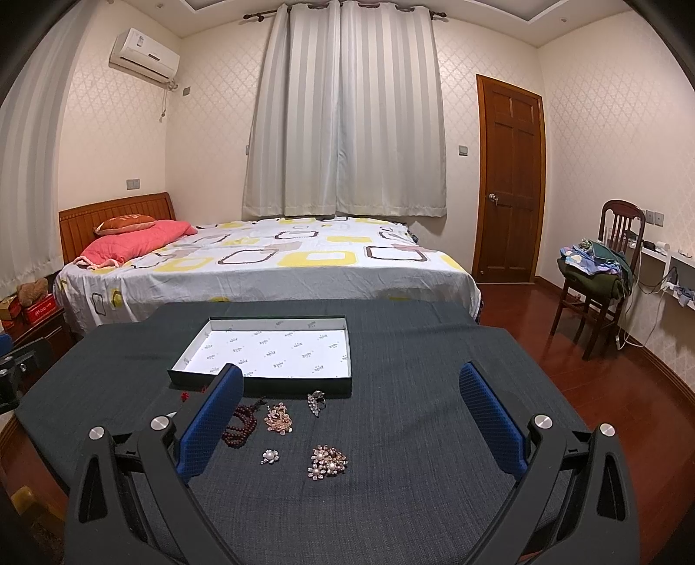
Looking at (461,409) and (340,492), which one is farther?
(461,409)

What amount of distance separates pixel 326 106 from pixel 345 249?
148.0 cm

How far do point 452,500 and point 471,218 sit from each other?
91.94 inches

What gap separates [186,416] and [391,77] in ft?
7.930

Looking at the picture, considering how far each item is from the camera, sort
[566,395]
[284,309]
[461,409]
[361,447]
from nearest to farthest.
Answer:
[361,447]
[461,409]
[284,309]
[566,395]

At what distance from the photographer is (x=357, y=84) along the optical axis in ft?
5.464

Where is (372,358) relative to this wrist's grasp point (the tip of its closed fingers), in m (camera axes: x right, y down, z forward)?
(0.039, 0.088, 0.361)

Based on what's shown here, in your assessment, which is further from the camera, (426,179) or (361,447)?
(426,179)

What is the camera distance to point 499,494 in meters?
0.207

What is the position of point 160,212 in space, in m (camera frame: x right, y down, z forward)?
(-1.724, -0.716, 1.866)

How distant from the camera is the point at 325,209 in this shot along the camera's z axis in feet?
6.639

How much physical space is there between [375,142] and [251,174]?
104.0cm

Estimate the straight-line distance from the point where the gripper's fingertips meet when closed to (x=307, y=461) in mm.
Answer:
236

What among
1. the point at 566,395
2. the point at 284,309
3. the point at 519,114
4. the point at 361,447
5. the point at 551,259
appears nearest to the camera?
the point at 361,447

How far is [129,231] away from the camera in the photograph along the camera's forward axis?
1.179m

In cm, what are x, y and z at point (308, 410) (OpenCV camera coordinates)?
(-6.4, 17.5, 36.4)

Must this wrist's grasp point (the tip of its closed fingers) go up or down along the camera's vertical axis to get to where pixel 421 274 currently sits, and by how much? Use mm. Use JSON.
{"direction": "up", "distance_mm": 91}

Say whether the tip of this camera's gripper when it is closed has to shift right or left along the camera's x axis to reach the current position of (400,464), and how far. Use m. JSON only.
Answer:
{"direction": "right", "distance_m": 0.059}

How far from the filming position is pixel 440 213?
2.074 metres

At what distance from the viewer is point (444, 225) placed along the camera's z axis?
2.166 meters

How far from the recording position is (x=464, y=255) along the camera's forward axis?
227.7 centimetres

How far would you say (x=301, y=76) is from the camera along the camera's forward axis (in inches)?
63.42

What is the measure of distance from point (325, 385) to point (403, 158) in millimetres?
1981

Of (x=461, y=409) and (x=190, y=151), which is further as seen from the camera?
(x=190, y=151)

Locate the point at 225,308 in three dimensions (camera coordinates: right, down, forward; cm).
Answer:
(-37.3, 5.0, 72.5)

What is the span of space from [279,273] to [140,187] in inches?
77.21

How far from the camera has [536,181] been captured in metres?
1.994
